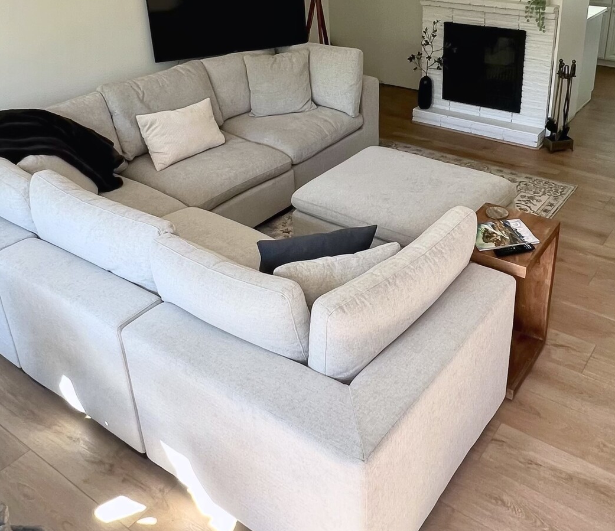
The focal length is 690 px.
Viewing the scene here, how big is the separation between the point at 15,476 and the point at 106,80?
252 centimetres

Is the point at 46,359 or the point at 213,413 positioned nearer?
the point at 213,413

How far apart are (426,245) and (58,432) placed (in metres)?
1.59

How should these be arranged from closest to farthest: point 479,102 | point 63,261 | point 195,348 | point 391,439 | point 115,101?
point 391,439 < point 195,348 < point 63,261 < point 115,101 < point 479,102

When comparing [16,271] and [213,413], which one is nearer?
[213,413]

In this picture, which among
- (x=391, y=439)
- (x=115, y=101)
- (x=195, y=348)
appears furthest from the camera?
(x=115, y=101)

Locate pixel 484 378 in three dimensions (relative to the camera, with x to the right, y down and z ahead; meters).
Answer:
(0.61, 0.39, 2.33)

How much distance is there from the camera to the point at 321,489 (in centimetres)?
182

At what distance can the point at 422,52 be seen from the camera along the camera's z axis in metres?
5.69

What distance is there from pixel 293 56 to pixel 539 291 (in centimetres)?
251

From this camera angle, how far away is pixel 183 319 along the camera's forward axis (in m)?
2.23

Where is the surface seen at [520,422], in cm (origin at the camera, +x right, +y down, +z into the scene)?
(83, 61, 260)

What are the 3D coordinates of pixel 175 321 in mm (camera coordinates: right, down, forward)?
(-403, 177, 2226)

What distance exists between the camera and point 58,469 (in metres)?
2.57

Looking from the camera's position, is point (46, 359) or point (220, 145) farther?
point (220, 145)

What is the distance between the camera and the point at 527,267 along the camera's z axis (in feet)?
8.74

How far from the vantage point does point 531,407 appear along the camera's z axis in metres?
2.67

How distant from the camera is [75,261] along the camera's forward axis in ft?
8.61

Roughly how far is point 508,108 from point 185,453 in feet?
13.5

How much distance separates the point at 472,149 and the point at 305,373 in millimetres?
3713

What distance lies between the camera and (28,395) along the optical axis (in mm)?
2942

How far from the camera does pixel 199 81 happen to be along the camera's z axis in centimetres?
434

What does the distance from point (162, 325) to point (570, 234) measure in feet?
8.83
